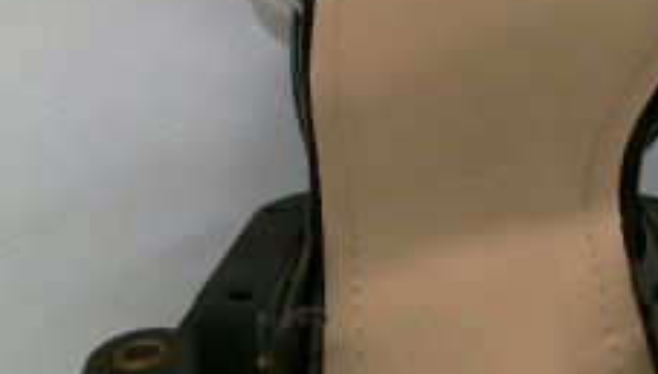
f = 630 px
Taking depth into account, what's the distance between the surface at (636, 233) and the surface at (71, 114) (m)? 0.120 meters
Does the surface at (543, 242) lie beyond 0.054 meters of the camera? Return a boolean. True
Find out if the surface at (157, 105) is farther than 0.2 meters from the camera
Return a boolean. False
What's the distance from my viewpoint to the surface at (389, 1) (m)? 0.098 meters
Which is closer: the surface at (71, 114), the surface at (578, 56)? The surface at (578, 56)
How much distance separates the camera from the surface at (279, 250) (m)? 0.082 meters
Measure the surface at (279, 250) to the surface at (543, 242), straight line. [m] 0.034 meters
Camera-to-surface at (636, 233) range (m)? 0.081 meters
